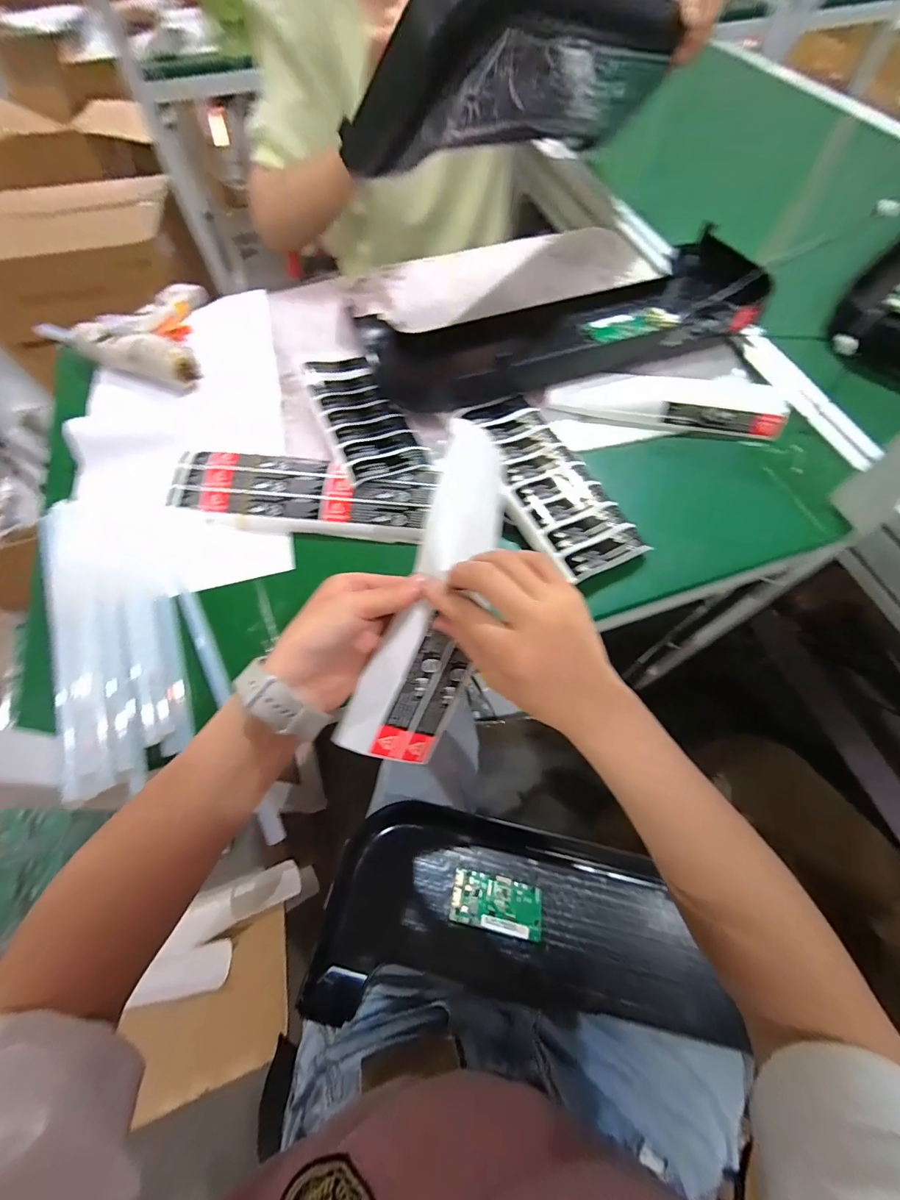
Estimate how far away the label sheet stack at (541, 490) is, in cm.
42.5
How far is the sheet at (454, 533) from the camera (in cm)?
31.2
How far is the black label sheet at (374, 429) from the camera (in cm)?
46.4
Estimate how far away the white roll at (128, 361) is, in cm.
52.9
